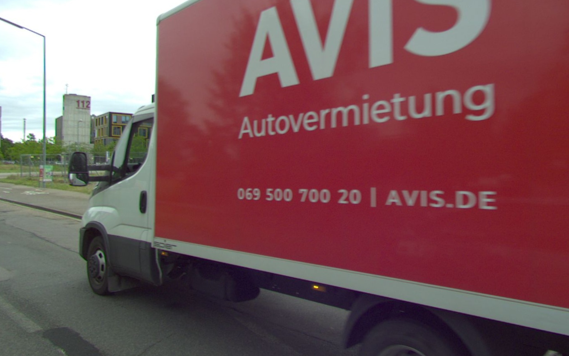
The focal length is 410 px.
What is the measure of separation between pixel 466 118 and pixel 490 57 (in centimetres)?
28

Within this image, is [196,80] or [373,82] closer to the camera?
[373,82]

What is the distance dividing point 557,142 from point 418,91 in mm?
673

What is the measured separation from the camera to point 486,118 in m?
1.83

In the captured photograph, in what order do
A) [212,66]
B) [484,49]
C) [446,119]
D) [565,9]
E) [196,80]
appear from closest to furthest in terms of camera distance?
[565,9], [484,49], [446,119], [212,66], [196,80]

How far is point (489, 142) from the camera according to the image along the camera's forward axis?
5.94 ft

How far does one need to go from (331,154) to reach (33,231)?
9.30 metres

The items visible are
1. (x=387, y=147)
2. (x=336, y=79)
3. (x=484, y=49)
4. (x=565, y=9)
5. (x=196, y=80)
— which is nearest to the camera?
(x=565, y=9)

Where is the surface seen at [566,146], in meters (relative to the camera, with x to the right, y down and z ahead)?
(1.13, -0.12, 1.60)

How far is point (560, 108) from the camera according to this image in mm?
1626

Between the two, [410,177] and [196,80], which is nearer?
[410,177]

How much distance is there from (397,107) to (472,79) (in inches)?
15.8

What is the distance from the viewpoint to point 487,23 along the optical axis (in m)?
1.80

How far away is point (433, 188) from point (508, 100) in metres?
0.51

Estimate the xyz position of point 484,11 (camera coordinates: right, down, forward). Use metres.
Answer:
(0.91, -0.74, 1.82)

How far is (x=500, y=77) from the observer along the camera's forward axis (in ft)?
5.79

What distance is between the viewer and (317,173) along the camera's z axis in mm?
2478

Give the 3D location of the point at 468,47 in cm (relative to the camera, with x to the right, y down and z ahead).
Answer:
(86, -59, 187)

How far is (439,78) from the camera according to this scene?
78.0 inches

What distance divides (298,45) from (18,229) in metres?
9.68

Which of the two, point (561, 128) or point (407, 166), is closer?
point (561, 128)

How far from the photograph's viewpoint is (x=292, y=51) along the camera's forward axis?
8.77 ft

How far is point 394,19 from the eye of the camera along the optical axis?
215 cm
